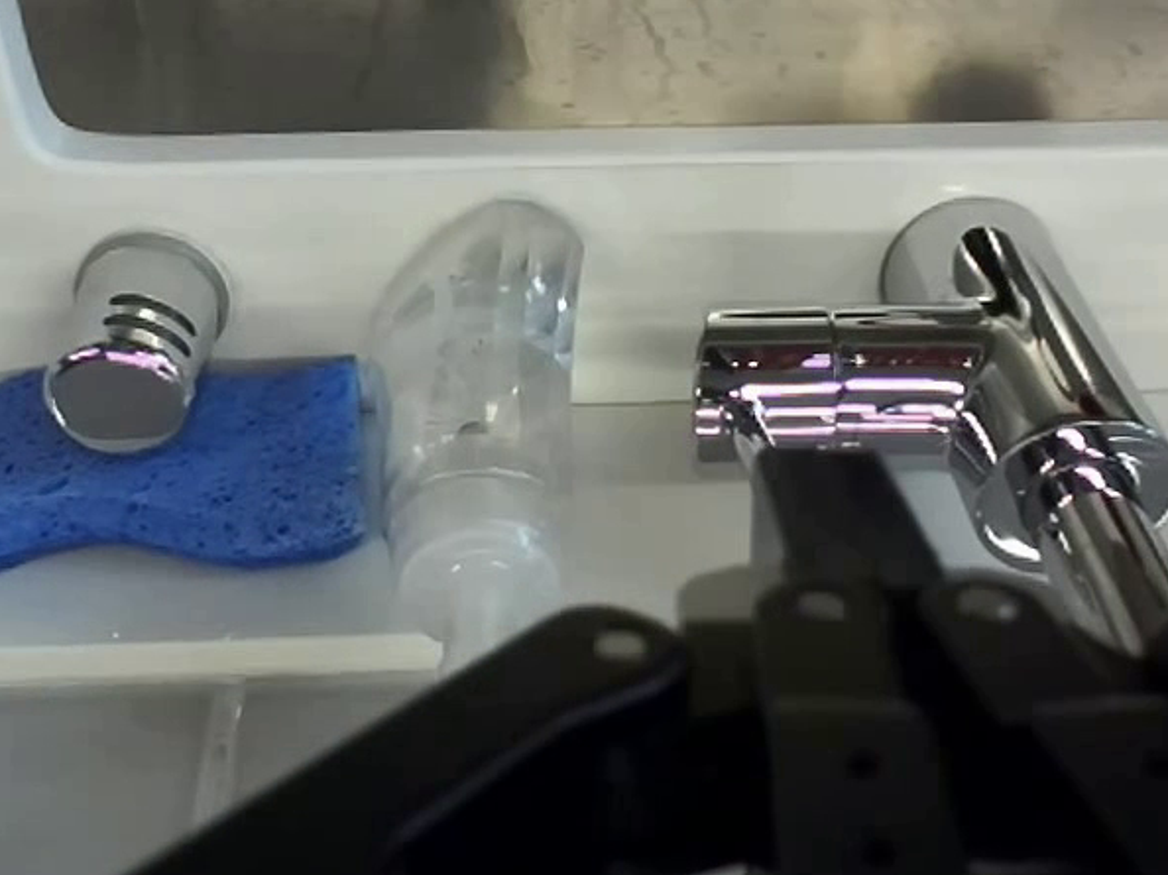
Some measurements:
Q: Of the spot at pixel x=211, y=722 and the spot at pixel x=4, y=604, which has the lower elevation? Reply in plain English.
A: The spot at pixel x=4, y=604 is lower.
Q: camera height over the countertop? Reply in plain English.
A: The camera is at 379 mm.
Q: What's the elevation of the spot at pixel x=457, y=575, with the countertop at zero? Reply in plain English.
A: It's 130 mm up.
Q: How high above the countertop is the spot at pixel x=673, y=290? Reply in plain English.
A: Its height is 0 mm.
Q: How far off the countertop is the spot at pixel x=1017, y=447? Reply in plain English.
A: Its height is 104 mm.
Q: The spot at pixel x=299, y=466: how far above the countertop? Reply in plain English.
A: Its height is 54 mm.
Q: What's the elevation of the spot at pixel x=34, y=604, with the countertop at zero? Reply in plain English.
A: Its height is 85 mm.
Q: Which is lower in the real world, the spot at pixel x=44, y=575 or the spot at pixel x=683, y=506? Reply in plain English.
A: The spot at pixel x=683, y=506 is lower.
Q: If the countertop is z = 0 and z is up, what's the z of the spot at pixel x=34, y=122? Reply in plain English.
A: It's 0 mm up.
